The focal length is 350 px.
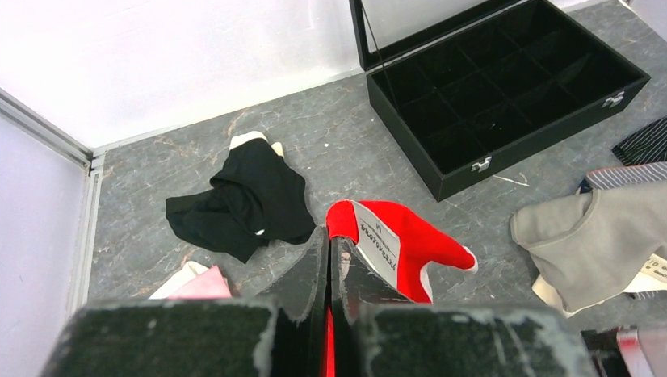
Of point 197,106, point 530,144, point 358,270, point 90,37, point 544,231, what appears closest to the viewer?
point 358,270

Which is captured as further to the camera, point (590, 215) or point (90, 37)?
point (90, 37)

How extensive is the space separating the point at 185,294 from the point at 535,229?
52.1cm

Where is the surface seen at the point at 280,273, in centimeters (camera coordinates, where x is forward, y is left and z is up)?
(54.9, 8.3, -13.3)

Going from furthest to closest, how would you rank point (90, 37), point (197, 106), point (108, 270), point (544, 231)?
point (197, 106)
point (108, 270)
point (90, 37)
point (544, 231)

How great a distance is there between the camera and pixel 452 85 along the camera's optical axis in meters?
0.58

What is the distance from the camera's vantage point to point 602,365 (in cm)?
19.0

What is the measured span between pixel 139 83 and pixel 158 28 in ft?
0.42

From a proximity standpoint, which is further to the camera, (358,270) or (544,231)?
(544,231)

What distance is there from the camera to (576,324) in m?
0.44

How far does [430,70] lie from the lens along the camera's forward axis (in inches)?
24.18

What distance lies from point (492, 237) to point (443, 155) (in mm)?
144

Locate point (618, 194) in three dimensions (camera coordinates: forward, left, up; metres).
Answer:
(0.437, -0.363, -0.007)

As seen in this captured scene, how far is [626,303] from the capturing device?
1.460 ft

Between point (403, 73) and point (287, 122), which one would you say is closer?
point (403, 73)

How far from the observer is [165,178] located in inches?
26.67

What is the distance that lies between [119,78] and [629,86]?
32.86 inches

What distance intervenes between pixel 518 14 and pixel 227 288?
683 millimetres

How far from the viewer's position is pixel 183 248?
600mm

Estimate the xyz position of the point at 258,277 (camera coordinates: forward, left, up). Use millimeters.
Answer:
(552, 118, -141)

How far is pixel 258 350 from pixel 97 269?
72.3 centimetres

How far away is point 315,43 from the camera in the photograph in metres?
0.66

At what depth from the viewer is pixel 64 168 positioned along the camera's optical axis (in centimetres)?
71.9
